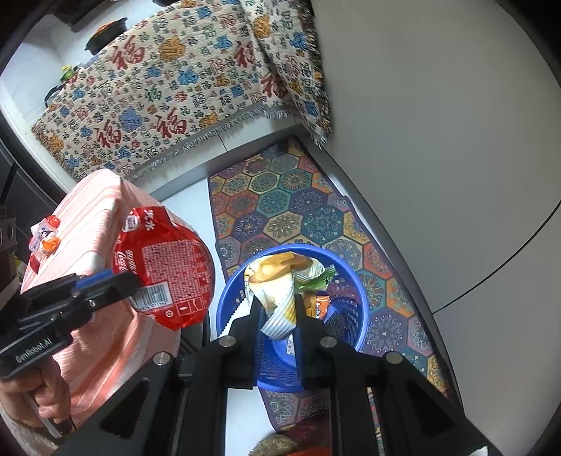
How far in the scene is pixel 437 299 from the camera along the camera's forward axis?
0.34 m

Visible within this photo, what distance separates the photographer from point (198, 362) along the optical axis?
6.3 centimetres

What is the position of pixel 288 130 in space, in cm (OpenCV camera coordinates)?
(5.0, -48.9, 86.4)

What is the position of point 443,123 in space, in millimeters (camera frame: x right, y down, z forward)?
(208, -147, 180)

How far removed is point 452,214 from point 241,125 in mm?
796

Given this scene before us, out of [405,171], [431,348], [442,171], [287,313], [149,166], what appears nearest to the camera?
[287,313]

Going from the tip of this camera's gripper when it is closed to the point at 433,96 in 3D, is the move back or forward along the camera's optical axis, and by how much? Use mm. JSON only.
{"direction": "forward", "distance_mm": 40}

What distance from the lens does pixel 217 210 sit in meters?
0.82

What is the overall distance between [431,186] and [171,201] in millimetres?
1022

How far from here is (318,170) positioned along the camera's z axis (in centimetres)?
80.7

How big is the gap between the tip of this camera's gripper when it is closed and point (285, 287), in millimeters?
17

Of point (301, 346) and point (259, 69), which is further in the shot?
point (259, 69)

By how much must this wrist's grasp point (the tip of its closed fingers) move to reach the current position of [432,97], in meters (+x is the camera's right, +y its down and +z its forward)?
(0.193, -0.217, 0.042)

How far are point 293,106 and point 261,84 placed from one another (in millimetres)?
143

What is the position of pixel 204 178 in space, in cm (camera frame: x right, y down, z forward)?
(-34.5, -29.8, 95.0)

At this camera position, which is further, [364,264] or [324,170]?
[324,170]

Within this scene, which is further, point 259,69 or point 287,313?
point 259,69

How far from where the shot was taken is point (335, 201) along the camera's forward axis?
2.308ft

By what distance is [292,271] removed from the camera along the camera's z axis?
0.423 ft

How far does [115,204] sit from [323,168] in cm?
70.6

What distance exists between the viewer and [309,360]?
0.07 m

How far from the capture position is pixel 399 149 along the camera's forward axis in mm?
304

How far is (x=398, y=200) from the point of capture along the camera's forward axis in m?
0.38

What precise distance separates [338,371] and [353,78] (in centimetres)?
45.3

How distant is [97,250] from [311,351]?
0.31m

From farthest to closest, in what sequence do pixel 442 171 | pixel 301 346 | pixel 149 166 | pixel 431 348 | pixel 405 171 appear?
pixel 149 166 > pixel 431 348 > pixel 405 171 > pixel 442 171 > pixel 301 346

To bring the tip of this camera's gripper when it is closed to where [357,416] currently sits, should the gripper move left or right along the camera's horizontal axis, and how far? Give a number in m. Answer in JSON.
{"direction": "right", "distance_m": 0.021}
